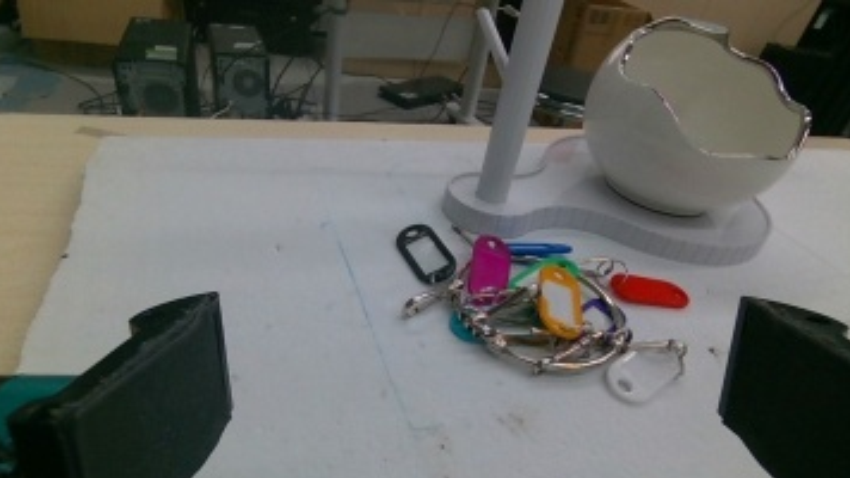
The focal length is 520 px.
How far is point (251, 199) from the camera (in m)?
0.31
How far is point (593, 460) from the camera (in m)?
0.20
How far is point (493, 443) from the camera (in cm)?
20.3
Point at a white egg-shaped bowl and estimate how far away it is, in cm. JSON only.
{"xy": [695, 120], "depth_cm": 38.8}
